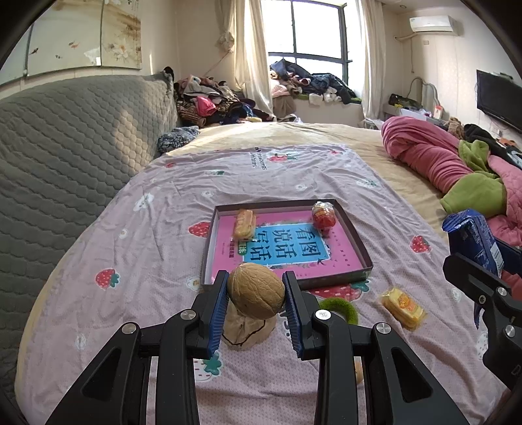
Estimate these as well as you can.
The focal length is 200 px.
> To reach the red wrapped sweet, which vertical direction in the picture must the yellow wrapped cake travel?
up
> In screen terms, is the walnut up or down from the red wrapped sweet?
down
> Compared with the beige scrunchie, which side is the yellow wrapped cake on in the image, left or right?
right
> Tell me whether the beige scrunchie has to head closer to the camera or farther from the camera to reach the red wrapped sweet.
farther
